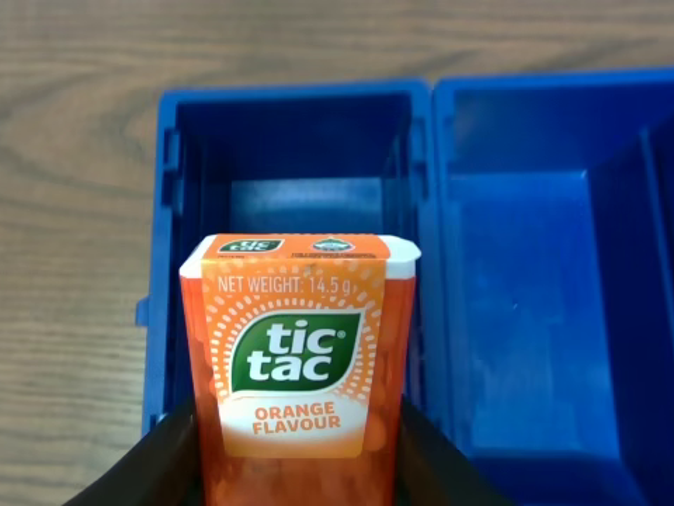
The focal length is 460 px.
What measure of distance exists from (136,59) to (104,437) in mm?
214

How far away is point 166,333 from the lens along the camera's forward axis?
147 mm

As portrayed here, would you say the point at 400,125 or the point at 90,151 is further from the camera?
the point at 90,151

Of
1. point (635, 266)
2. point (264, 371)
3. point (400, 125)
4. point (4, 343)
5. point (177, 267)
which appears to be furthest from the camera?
point (4, 343)

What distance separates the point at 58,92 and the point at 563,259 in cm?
29.5

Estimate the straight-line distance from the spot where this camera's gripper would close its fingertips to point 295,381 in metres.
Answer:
0.03

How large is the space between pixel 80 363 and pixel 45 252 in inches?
2.59

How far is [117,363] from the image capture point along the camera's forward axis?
0.23 meters

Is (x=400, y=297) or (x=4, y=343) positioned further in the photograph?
(x=4, y=343)

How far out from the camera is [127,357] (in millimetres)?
227

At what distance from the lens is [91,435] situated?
0.22 m

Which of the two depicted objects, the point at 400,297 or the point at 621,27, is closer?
the point at 400,297

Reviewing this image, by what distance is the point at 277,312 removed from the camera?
0.07 m

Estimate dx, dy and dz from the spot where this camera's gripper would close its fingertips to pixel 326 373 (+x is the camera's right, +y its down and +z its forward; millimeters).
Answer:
(8, -17, -24)

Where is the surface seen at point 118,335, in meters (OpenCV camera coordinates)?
(-0.115, 0.043, 0.229)

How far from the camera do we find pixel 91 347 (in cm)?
22.8

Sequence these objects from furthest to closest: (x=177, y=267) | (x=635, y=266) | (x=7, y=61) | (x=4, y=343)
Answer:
(x=7, y=61)
(x=4, y=343)
(x=635, y=266)
(x=177, y=267)

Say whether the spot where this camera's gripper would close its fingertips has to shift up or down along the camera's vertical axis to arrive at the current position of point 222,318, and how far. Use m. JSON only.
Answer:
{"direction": "up", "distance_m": 0.026}

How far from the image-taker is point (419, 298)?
0.15 metres

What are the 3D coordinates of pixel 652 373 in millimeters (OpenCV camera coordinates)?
(126, 48, 196)

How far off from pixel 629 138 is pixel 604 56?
0.280 feet

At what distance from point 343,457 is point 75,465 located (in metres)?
0.21

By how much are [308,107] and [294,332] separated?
12.2cm

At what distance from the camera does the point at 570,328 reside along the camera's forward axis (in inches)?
8.86

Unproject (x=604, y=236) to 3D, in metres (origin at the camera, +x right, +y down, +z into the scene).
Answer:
(0.124, -0.008, 0.226)

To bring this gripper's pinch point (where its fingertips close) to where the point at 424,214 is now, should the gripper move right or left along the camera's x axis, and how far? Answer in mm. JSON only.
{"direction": "right", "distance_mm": 39}

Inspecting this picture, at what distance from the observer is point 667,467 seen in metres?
0.19
